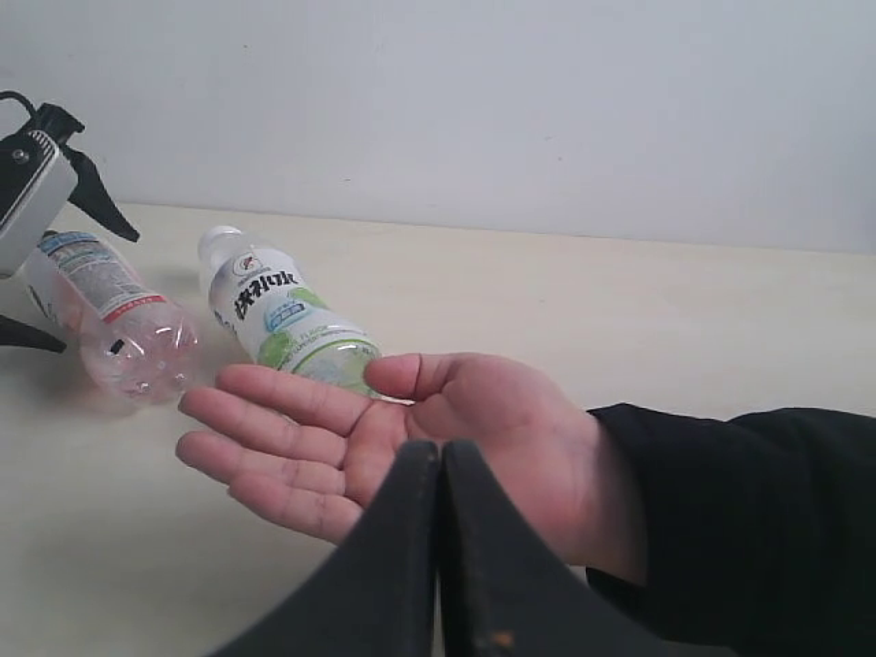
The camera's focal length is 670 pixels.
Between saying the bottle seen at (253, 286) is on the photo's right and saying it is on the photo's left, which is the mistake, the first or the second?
The first.

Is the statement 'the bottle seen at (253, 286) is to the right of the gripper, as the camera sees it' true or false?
False.

